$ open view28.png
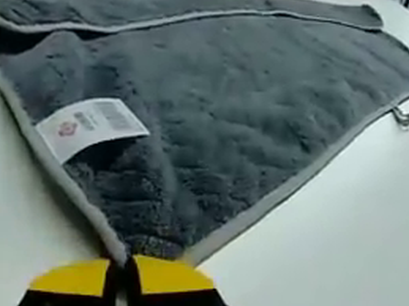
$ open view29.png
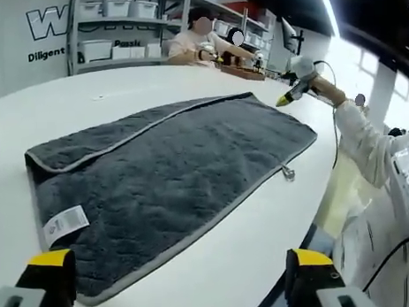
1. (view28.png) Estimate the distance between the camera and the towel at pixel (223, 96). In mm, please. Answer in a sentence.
The towel at pixel (223, 96) sits about 228 mm away.
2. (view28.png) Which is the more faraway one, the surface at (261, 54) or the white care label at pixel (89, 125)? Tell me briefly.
Looks like the surface at (261, 54).
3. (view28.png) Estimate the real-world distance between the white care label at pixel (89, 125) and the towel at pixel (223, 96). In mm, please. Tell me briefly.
107 mm or so.
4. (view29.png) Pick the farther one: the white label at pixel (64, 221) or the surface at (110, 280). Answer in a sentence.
The white label at pixel (64, 221), it's more distant.
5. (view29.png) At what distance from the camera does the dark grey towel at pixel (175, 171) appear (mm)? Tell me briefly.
About 251 mm from the camera.
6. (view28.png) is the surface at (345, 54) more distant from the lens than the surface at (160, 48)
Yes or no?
yes
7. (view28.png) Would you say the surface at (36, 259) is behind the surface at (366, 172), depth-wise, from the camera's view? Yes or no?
no
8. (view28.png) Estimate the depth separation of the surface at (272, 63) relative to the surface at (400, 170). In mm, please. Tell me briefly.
44 mm behind.
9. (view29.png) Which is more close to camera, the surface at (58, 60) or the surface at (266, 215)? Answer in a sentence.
The nearer one is the surface at (266, 215).
